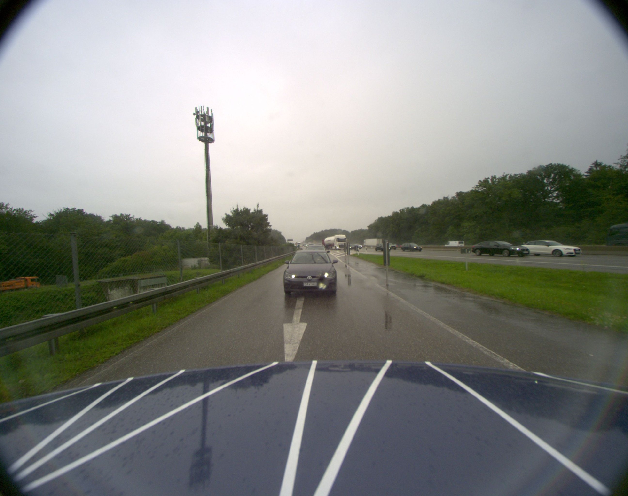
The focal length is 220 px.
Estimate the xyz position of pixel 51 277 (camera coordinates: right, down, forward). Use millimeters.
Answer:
(-62234, 6478, 51970)

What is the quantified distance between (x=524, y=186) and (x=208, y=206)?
4208 inches

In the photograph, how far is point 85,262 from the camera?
63.2 metres

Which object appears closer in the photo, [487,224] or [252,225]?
[252,225]

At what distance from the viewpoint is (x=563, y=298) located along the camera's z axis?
609cm

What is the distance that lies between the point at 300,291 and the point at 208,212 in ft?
216

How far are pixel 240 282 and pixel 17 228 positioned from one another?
72.8 meters

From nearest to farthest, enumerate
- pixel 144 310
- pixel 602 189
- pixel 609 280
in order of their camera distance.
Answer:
pixel 144 310
pixel 609 280
pixel 602 189

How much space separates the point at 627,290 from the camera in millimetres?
6345

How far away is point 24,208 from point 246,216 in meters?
65.6

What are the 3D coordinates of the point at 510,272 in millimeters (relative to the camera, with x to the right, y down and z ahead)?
(8978, 1001, 10144)

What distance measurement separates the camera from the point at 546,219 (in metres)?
78.1

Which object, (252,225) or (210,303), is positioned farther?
(252,225)

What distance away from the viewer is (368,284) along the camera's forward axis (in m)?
9.76

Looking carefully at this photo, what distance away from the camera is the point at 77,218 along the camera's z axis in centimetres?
6381

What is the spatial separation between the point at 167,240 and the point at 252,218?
160ft

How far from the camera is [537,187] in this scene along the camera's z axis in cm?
7825

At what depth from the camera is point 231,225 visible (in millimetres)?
25303

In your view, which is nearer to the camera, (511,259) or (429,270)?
(429,270)

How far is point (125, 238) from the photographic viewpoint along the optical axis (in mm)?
76326

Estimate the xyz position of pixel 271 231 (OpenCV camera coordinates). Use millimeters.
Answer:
(-5339, -2339, 27142)

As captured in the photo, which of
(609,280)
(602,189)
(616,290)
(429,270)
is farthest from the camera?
(602,189)

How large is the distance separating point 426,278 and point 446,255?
1558cm
